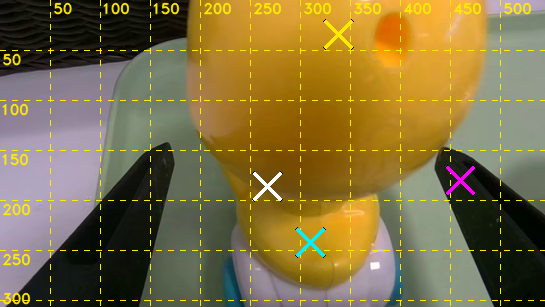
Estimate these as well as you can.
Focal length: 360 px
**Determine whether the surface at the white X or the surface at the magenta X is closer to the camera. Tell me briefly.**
That would be the surface at the white X.

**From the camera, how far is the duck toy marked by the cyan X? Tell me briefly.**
Estimated at 89 millimetres.

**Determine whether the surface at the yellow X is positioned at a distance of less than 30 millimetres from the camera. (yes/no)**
no

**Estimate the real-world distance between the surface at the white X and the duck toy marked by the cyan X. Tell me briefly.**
Just about 31 millimetres.

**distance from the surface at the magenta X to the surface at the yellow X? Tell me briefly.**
roughly 79 millimetres

